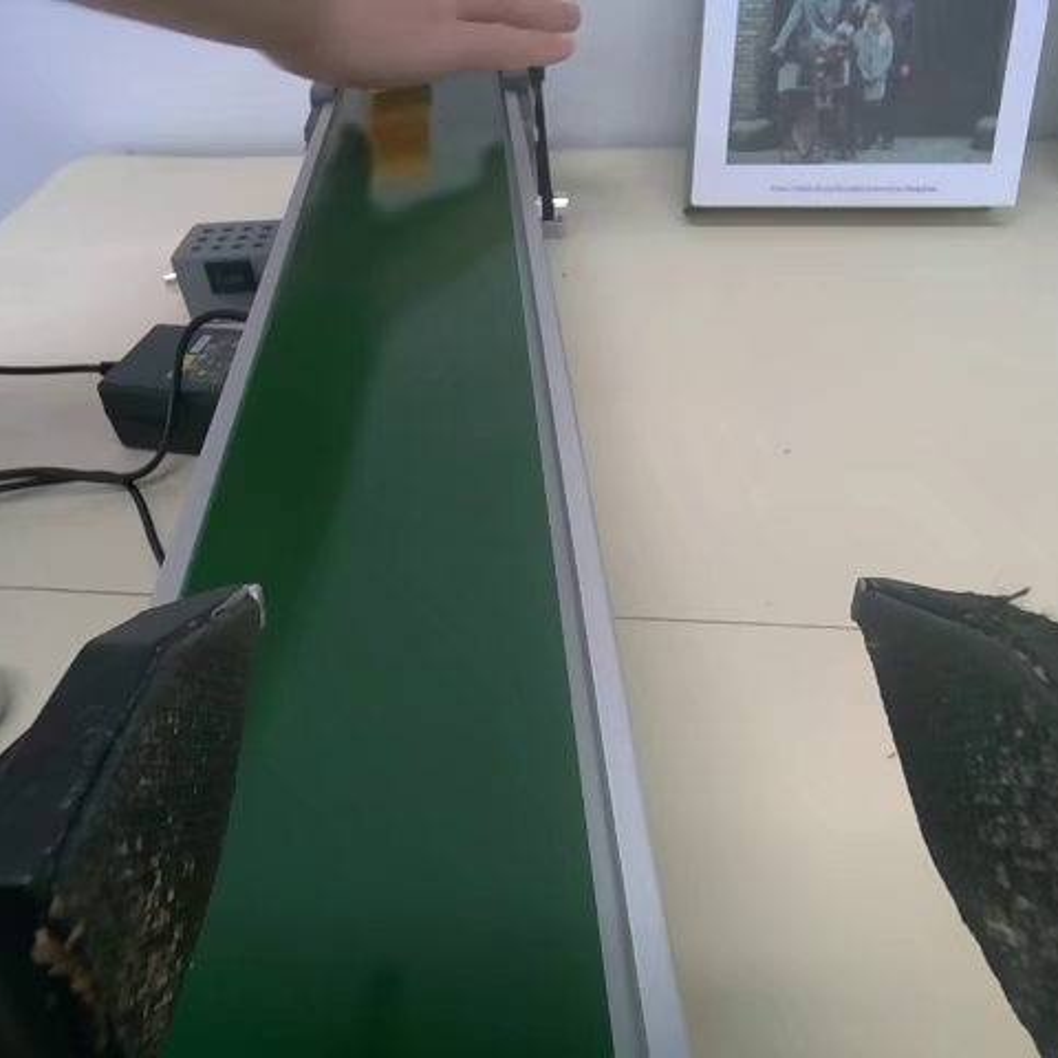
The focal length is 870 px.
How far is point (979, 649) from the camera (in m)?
0.077
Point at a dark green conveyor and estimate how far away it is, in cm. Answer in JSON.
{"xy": [459, 799], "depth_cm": 15.4}
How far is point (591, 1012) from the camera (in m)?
0.126
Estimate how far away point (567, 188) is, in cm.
53.0
